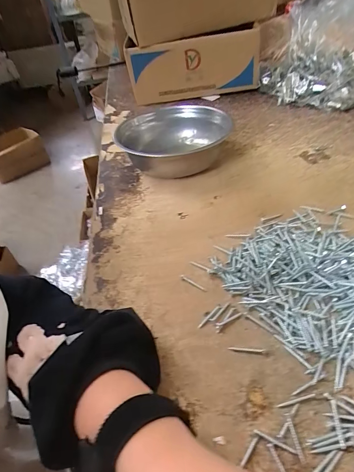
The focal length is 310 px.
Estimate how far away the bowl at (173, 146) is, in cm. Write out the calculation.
Edges: (113, 134), (230, 134)
Physical size ~ 20.5 cm
Size in pixels = 230 - 113 = 117 px
Depth = focal length * physical size / size in pixels = 310 * 20.5 / 117 = 54.3 cm
